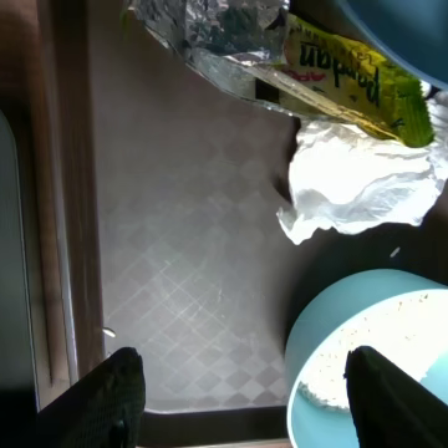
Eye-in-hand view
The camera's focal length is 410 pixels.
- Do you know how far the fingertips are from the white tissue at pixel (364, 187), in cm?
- The white tissue at pixel (364, 187) is 10.7 centimetres away.
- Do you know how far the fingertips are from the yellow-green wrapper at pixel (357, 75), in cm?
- The yellow-green wrapper at pixel (357, 75) is 12.8 centimetres away.
